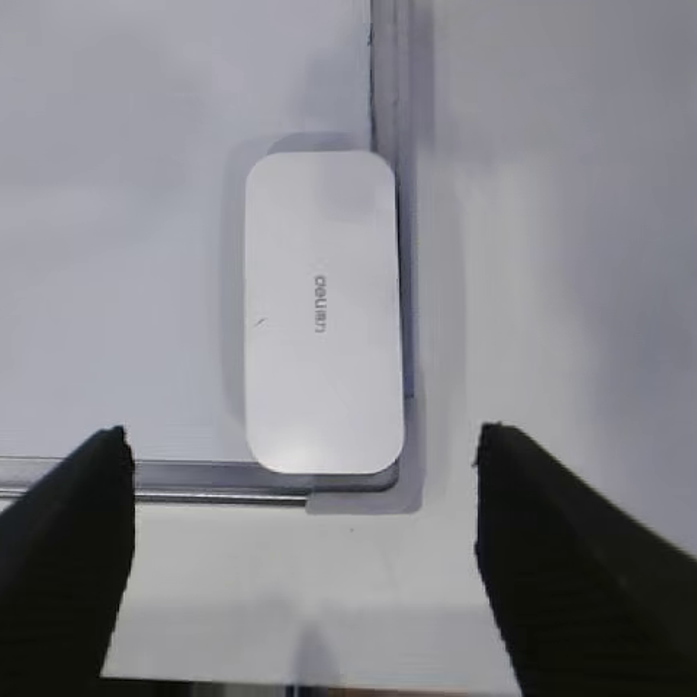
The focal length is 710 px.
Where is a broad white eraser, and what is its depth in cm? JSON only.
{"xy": [323, 333], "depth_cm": 27.6}
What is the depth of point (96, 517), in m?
0.10
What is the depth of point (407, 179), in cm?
32.0
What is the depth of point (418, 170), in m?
0.33
